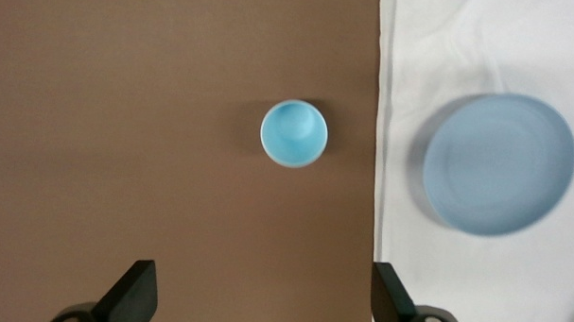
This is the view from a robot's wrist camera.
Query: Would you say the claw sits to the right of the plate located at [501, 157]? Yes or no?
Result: no
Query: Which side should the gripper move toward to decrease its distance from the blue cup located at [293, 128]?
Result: right
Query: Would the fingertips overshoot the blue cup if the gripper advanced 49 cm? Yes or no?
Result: yes
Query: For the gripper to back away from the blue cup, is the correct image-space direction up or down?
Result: down
